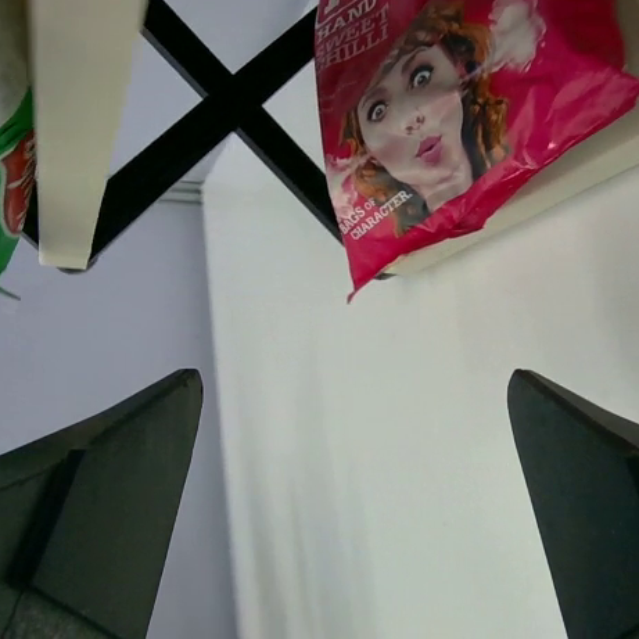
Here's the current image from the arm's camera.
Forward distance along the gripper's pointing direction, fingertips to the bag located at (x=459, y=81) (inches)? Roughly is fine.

6 in

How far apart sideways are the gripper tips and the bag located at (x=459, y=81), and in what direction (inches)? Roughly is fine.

right by 2 in

